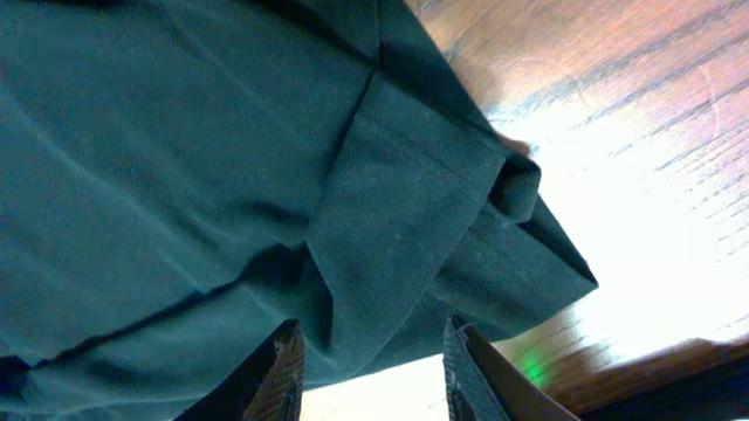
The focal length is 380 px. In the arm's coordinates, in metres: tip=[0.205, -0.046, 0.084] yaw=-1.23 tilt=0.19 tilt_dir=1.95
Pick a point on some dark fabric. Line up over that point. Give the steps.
Dark fabric: pixel (263, 177)
Where the gripper would land: (408, 202)
Offset right in the picture ≈ -0.075 m
Offset up in the picture ≈ 0.004 m
Picture right, in the arm's axes = (cos(yaw), sin(yaw)) = (cos(-1.23), sin(-1.23)) = (0.334, -0.942)
Picture up, in the arm's axes = (-sin(yaw), cos(yaw)) = (0.942, 0.334)
Move = offset right × picture right + offset up × picture up = -0.075 × (0.334, -0.942) + 0.004 × (0.942, 0.334) = (-0.021, 0.072) m
New position = tip + move = (0.205, -0.046) + (-0.021, 0.072) = (0.184, 0.026) m
Length of the move = √((-0.021)² + 0.072²) = 0.075 m
Lined up already (within 0.02 m)? 0.075 ≥ 0.02, so no
